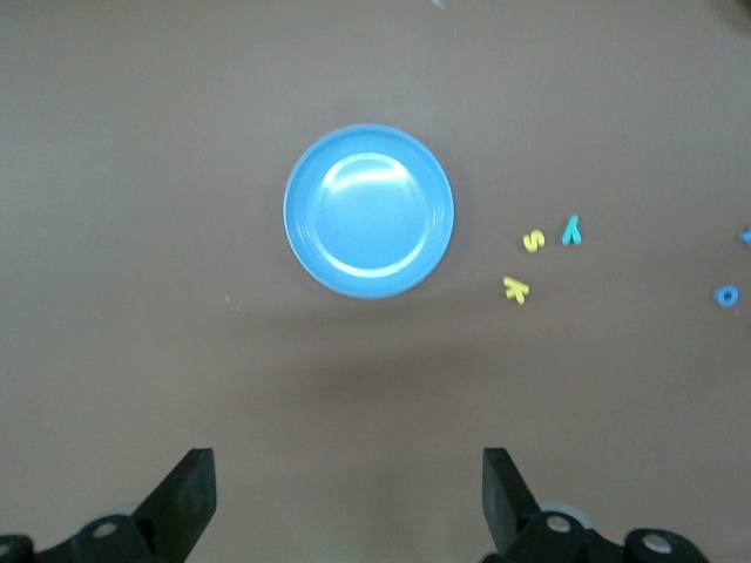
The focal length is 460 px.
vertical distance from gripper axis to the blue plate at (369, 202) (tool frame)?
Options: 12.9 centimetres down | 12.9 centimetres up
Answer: 12.9 centimetres up
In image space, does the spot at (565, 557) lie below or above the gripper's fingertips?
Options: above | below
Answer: below
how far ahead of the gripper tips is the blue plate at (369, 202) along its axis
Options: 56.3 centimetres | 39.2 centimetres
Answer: 39.2 centimetres
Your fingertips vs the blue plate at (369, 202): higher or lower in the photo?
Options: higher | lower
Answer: lower
